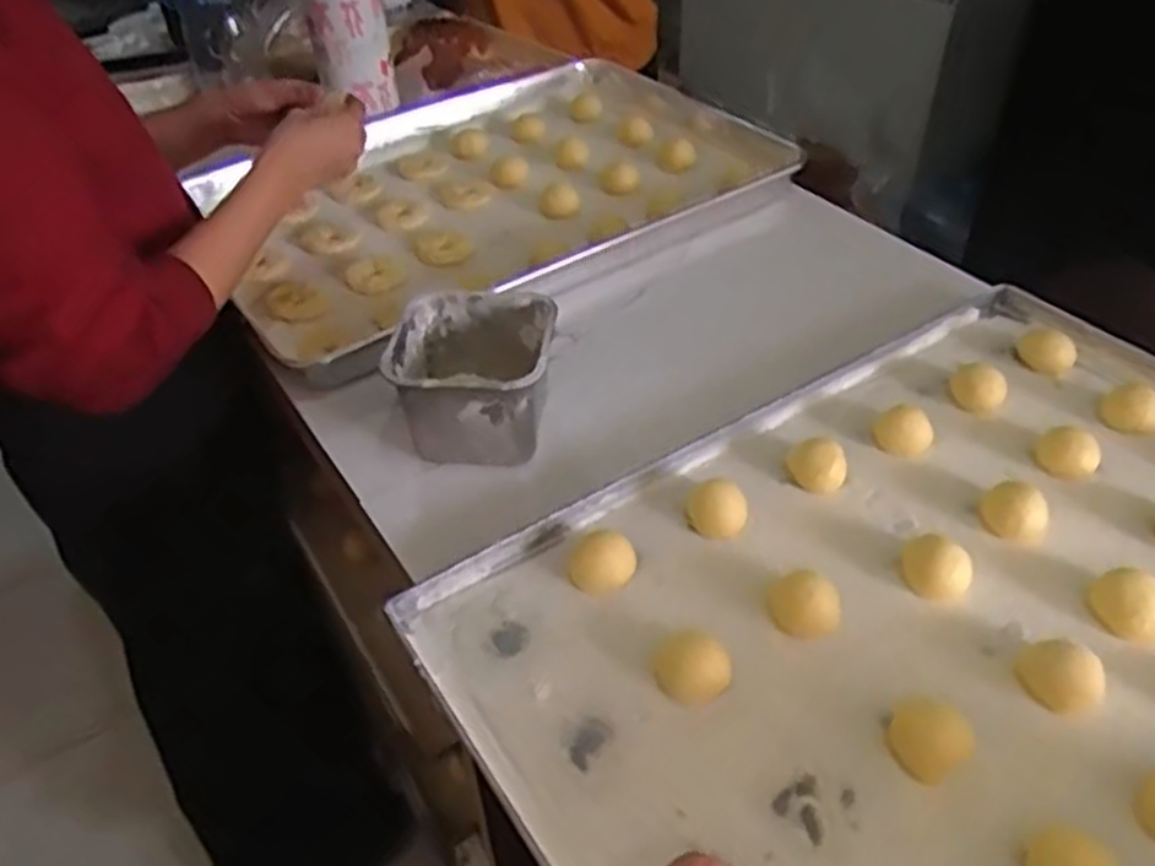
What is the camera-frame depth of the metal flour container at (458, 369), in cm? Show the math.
Edges: (380, 371), (547, 371)
Actual span across the line of sight ≈ 12.7 cm
Apparent span = 547 - 380 = 167 px
Focal length ≈ 920 px
Depth = focal length × actual span / apparent span = 920 × 12.7 / 167 = 70.0 cm
